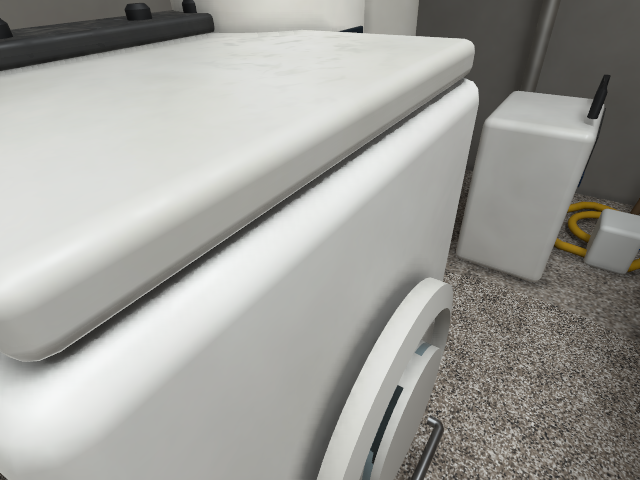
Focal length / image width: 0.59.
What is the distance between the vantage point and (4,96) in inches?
16.43

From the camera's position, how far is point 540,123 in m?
1.258

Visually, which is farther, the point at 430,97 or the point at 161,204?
the point at 430,97

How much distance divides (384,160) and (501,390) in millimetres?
1030

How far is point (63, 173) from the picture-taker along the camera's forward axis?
248mm

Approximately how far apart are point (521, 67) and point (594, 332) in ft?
4.476

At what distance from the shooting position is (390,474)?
634 mm

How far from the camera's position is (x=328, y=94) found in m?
0.380

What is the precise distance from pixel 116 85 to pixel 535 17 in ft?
6.813

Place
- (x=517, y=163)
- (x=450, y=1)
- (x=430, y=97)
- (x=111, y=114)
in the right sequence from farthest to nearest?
(x=450, y=1) → (x=517, y=163) → (x=430, y=97) → (x=111, y=114)

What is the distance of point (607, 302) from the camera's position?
144.0cm

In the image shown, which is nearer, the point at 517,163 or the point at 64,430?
the point at 64,430

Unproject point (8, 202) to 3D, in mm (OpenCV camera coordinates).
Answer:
(-178, -21, 219)

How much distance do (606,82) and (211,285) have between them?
1.509 m

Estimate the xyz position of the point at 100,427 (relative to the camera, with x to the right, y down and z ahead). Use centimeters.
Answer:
(-11.7, 10.0, 20.4)

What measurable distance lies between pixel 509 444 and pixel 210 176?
44.89 inches

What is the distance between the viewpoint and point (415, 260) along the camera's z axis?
2.096 feet

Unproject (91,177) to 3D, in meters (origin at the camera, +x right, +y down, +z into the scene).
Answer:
(-0.144, -0.040, 0.242)

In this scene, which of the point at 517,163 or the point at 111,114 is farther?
the point at 517,163

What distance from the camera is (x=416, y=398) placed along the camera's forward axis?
61.4 centimetres

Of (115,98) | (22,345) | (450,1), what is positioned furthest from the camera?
(450,1)

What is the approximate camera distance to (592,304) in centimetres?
143.4

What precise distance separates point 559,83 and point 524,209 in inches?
37.47
